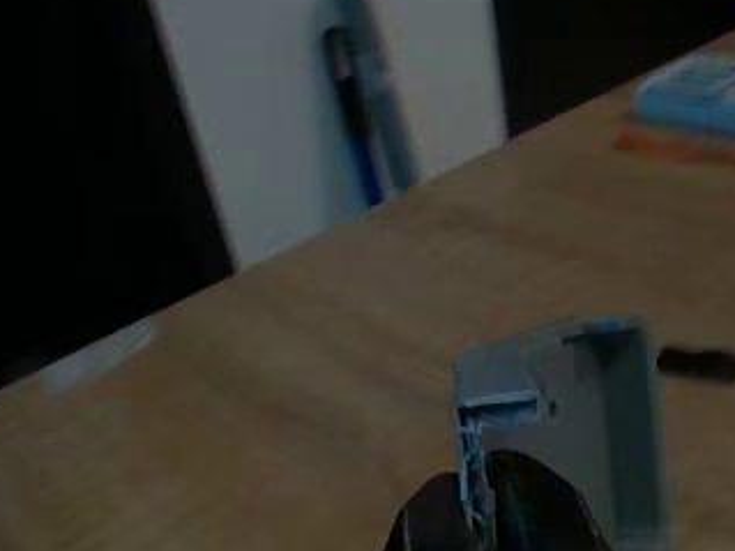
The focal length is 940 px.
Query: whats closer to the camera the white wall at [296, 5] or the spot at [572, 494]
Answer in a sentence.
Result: The spot at [572, 494] sits closer.
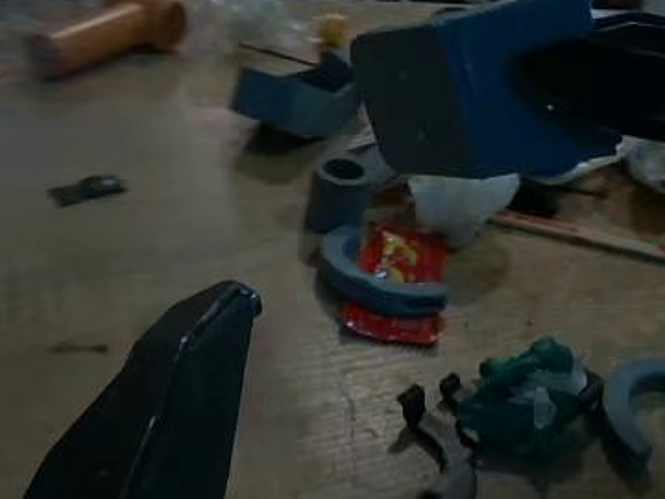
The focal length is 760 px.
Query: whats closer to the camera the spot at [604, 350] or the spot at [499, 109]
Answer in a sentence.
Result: The spot at [499, 109] sits closer.
